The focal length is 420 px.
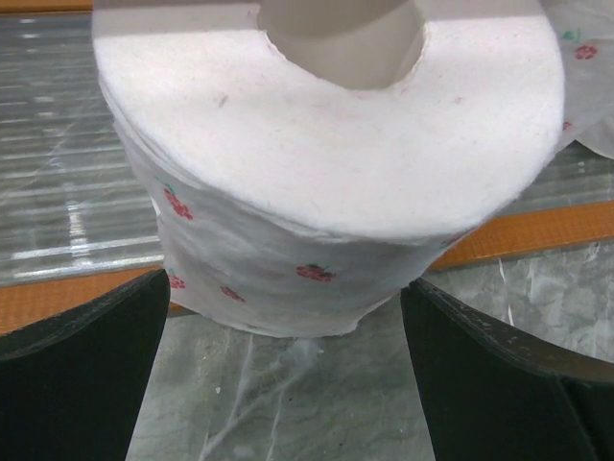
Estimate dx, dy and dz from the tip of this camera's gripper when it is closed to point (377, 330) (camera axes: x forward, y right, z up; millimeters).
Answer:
(63, 45, -33)

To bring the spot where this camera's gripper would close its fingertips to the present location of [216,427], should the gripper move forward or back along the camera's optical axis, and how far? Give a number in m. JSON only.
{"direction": "forward", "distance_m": 0.038}

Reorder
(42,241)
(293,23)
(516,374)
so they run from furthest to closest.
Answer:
(42,241)
(293,23)
(516,374)

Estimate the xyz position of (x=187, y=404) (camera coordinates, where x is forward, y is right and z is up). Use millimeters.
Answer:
(188, -55, -80)

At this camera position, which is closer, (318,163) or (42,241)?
(318,163)

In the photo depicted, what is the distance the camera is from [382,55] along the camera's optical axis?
109 millimetres

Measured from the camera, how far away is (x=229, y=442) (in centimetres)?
18.6

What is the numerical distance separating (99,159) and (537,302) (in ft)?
0.819

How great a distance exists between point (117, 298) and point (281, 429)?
11.6cm

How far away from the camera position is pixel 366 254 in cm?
8.3

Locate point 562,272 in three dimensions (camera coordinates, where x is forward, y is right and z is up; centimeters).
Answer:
(23.8, 14.7, -2.4)

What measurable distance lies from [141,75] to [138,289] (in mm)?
66

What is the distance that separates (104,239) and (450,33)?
17.9 centimetres

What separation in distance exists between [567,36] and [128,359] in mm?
157

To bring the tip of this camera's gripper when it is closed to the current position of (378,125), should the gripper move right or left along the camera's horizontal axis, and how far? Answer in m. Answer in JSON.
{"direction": "right", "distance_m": 0.023}

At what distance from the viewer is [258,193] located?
75 millimetres

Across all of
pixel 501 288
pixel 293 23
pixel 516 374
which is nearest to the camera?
pixel 516 374

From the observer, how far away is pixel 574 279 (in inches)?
9.36

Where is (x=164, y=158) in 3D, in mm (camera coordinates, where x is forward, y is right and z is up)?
(78, -27, 14)

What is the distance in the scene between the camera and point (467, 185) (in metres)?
0.080

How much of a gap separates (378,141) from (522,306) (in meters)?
0.189

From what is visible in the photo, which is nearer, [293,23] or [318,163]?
[318,163]

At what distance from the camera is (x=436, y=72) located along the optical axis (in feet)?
0.297

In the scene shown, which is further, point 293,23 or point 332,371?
point 332,371

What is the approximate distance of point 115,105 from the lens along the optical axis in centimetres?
8.1

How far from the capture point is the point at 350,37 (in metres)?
0.106

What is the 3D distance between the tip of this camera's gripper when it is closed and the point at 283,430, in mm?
86
